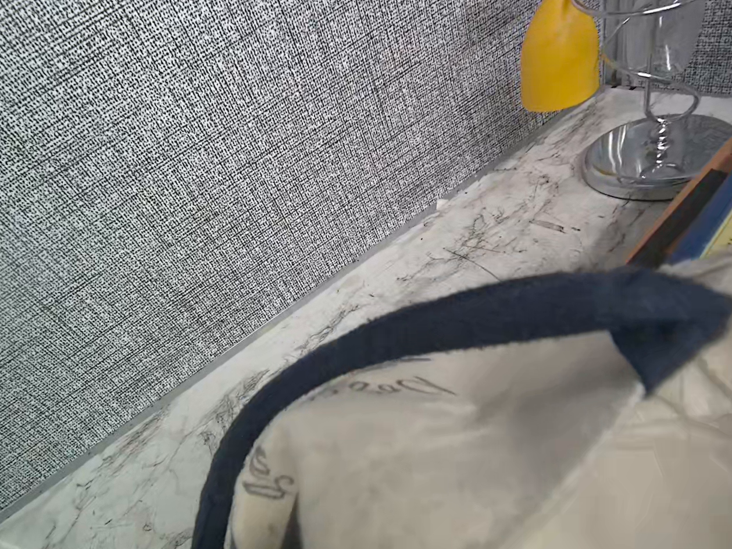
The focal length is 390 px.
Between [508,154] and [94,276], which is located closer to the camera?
[94,276]

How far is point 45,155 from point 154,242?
0.139 meters

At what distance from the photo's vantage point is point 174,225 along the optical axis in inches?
17.98

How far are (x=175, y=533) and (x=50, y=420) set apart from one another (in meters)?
0.256

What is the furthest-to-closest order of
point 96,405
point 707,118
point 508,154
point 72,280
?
1. point 508,154
2. point 707,118
3. point 96,405
4. point 72,280

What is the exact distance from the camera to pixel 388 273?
0.543 meters

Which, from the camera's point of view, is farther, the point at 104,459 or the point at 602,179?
the point at 602,179

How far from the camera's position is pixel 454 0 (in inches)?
21.23

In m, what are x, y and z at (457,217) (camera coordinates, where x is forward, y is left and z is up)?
(0.581, -0.125, 0.076)

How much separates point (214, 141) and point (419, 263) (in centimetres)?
30.1

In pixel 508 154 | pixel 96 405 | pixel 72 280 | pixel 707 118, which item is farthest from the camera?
pixel 508 154

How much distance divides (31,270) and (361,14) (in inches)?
18.96

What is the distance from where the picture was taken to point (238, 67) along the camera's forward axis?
1.408 feet

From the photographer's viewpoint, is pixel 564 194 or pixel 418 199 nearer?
pixel 564 194

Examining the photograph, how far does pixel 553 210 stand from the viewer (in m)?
0.532

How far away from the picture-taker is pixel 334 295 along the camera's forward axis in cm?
54.8

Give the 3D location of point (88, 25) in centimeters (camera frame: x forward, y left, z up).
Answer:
(34.1, 27.0, 22.6)

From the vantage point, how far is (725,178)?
352 millimetres

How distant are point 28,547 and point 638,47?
0.941 metres

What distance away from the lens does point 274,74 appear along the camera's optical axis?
45.4 centimetres

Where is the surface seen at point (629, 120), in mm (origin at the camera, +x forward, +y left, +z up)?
(615, -367, 206)

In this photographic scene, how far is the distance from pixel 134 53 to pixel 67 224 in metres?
0.189

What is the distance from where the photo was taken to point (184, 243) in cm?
47.2
